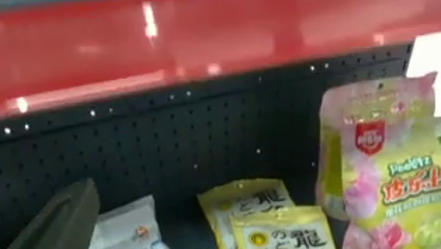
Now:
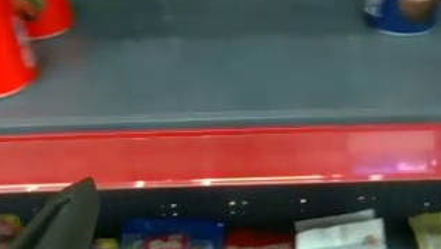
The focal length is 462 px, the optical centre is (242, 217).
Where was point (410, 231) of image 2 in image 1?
[201, 211]
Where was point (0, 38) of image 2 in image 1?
out of view
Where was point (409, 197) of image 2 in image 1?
[189, 172]
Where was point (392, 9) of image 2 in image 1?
out of view
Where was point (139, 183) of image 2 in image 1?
out of view
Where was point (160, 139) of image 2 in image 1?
out of view
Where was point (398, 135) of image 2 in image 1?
out of view
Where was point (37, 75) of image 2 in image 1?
out of view
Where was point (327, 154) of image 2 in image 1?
out of view
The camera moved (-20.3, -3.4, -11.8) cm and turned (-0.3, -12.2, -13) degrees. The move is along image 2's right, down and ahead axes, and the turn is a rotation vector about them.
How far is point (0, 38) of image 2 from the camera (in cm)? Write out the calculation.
Same point in image 1: out of view, so can't triangulate
Depth ≈ 33.1 cm
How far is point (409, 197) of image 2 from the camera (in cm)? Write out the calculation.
Same point in image 1: (189, 172)
Lens distortion: small
Corrected for the turn = (189, 172) rotated by (0.3, 12.2, 13) degrees = (299, 170)
Shift in x = 299 - 409 = -110 px
Pixels from centre = 299 - 242 = 57 px
Depth = (focal length * move right - pixels from centre * move ahead) / shift = (462 * (-20.3) - 57 * (-11.8)) / (-110) = (-9378.6 - (-672.6)) / (-110) = -8706 / (-110) = 79.1 cm
